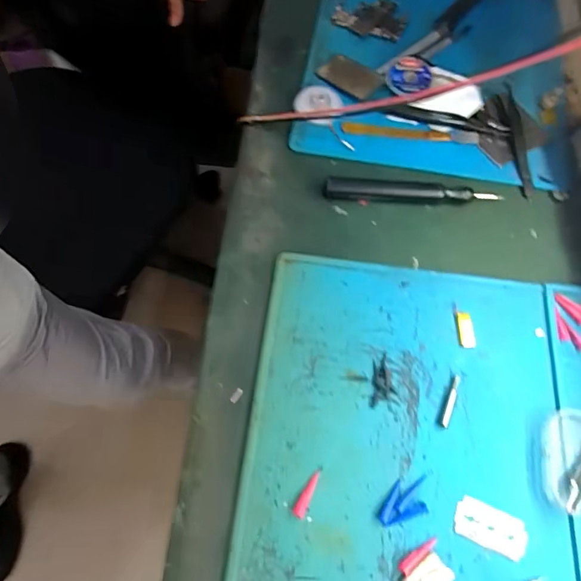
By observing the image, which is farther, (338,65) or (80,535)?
(80,535)

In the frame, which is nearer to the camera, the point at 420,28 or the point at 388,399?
the point at 388,399

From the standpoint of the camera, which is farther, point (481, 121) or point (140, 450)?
point (140, 450)

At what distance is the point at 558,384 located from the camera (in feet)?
1.01

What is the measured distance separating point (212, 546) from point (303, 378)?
4.65 inches

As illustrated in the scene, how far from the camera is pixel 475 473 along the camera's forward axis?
286mm

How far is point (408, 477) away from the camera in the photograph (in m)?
0.28

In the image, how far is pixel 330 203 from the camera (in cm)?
37.3

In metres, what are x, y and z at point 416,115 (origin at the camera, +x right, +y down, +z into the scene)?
(0.115, -0.161, 0.406)

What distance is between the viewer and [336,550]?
26.8 centimetres

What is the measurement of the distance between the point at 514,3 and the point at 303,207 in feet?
1.18

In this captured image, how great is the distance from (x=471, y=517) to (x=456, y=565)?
0.03 meters

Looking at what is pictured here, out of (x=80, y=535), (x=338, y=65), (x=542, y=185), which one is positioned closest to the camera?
(x=542, y=185)

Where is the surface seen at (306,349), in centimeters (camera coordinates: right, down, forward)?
(1.1, 4.3, 32.0)

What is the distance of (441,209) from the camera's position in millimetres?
372

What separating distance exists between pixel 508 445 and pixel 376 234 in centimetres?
18.2

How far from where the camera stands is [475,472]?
286mm

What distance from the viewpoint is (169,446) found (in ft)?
3.38

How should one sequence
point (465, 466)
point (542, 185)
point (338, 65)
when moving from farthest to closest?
point (338, 65) > point (542, 185) > point (465, 466)

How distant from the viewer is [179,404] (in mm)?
1047

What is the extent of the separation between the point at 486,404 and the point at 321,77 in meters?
0.33

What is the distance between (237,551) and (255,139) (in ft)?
1.06

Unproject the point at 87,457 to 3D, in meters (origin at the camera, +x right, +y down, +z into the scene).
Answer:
(-0.463, 0.381, 1.009)
